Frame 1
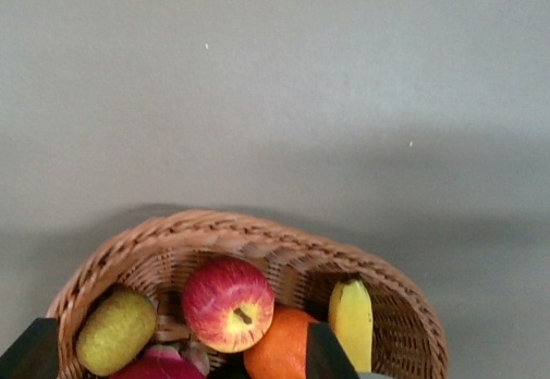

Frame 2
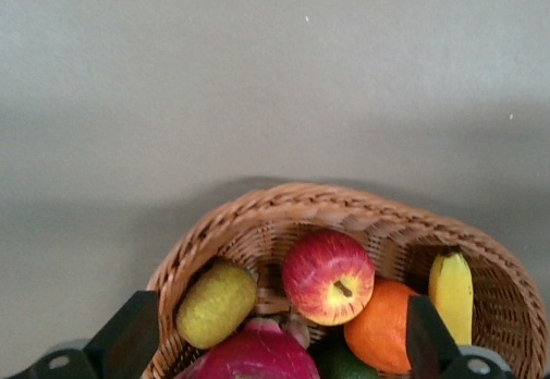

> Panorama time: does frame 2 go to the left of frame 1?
yes
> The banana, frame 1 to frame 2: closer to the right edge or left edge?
right edge
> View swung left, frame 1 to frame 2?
yes
